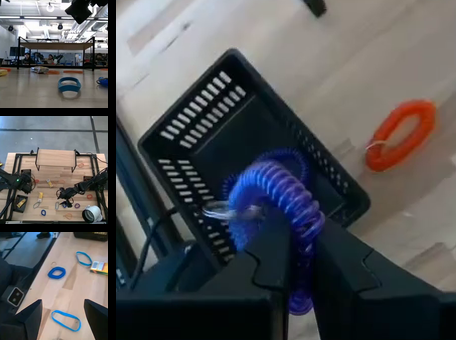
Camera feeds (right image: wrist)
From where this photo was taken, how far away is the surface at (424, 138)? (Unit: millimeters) 248mm
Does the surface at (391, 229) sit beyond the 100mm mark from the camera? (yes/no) yes
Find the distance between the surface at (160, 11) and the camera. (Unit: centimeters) 33.5cm
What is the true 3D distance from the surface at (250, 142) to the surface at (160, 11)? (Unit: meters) 0.182m
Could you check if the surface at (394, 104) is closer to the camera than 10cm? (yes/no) no
